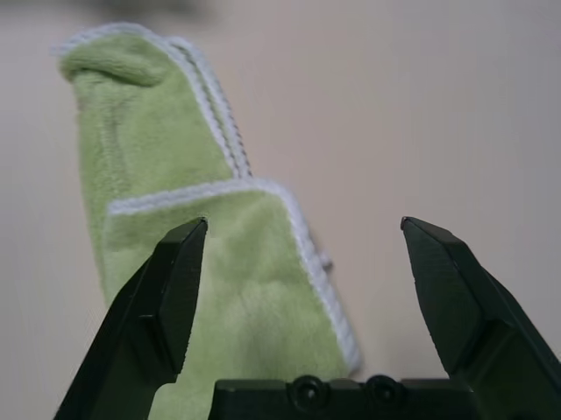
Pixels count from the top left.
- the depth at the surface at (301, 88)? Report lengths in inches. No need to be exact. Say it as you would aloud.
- eleven inches
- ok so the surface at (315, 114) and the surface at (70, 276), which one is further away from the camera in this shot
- the surface at (315, 114)
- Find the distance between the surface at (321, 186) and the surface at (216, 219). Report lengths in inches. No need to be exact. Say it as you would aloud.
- three inches
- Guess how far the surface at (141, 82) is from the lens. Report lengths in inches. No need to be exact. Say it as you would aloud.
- ten inches
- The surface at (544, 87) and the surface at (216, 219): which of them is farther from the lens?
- the surface at (544, 87)
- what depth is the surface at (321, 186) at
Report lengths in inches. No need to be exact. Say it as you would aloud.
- ten inches
